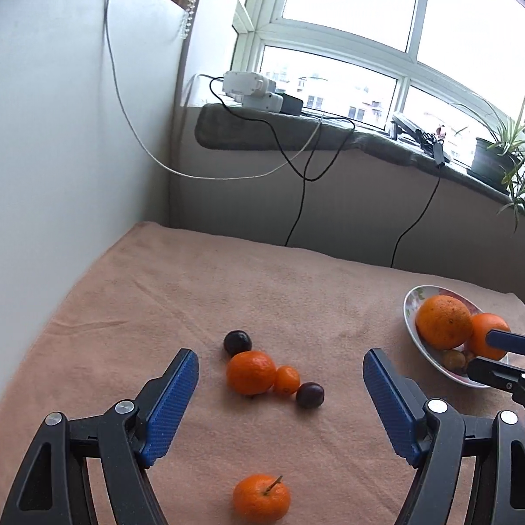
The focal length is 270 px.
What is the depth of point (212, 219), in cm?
53.6
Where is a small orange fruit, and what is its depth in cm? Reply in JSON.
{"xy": [286, 380], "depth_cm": 21.8}
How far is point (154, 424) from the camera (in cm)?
6.7
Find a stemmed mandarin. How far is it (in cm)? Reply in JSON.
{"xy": [261, 498], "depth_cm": 12.4}
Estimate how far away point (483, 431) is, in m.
0.058
